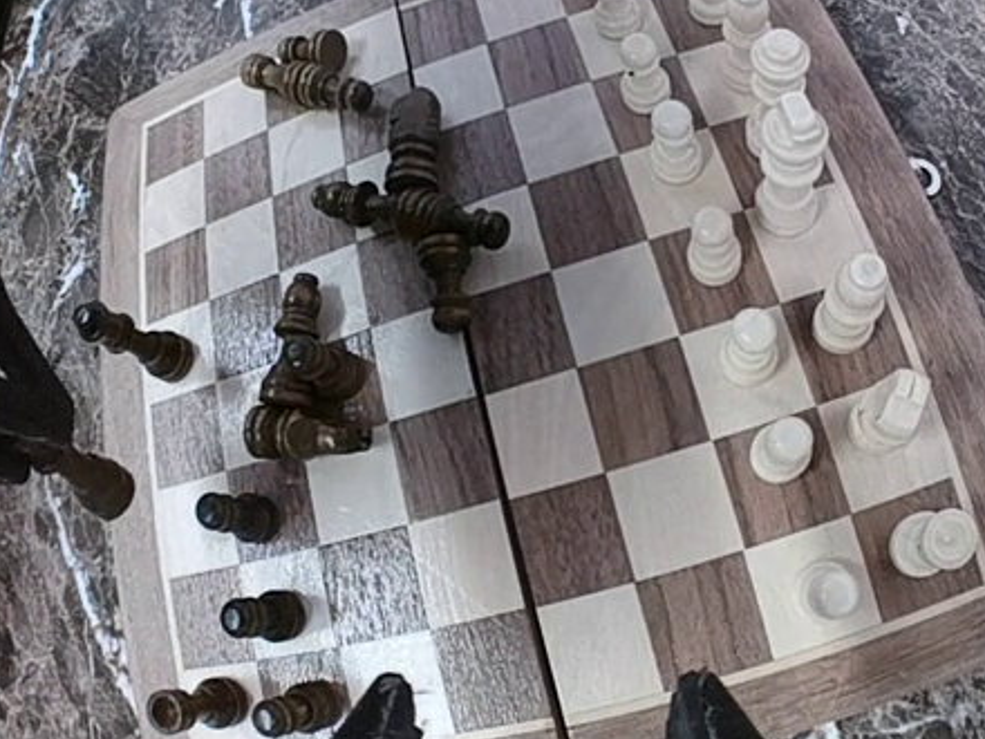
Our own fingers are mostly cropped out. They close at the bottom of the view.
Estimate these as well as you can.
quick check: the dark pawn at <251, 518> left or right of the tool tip left
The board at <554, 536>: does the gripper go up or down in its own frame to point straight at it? down
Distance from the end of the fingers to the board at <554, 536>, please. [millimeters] 107
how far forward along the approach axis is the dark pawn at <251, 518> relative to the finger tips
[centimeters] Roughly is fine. 10
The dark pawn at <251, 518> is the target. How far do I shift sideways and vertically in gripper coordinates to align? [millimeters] 86 to the left, then 56 down
